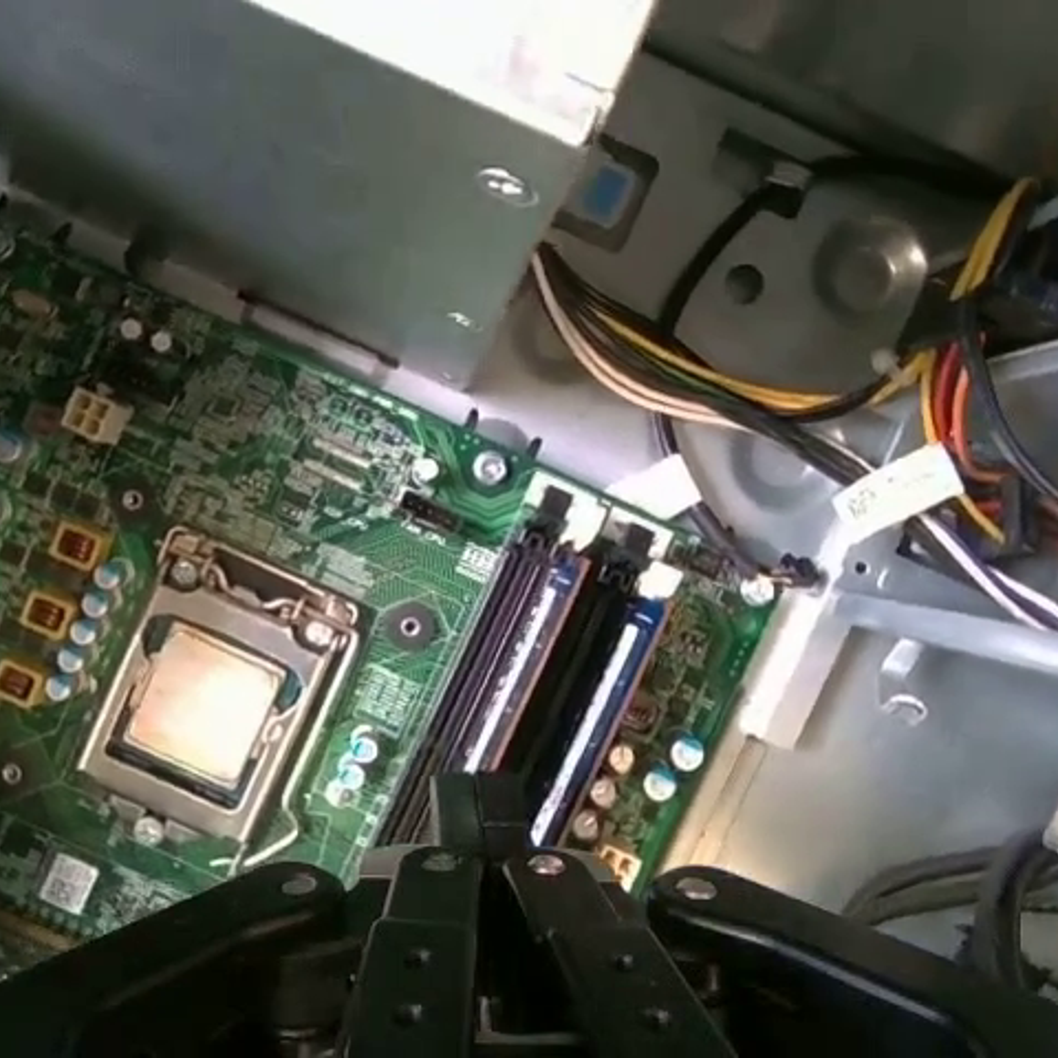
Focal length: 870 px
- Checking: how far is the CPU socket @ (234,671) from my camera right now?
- The camera is separated from the CPU socket @ (234,671) by 21.1 centimetres.
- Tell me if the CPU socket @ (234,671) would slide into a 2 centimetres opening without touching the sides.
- No
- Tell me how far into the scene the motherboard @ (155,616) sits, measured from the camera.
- From the lens, the motherboard @ (155,616) is about 21.1 centimetres away.
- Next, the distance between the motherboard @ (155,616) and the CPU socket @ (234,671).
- A string stretched from the motherboard @ (155,616) to the CPU socket @ (234,671) would measure 2.4 centimetres.
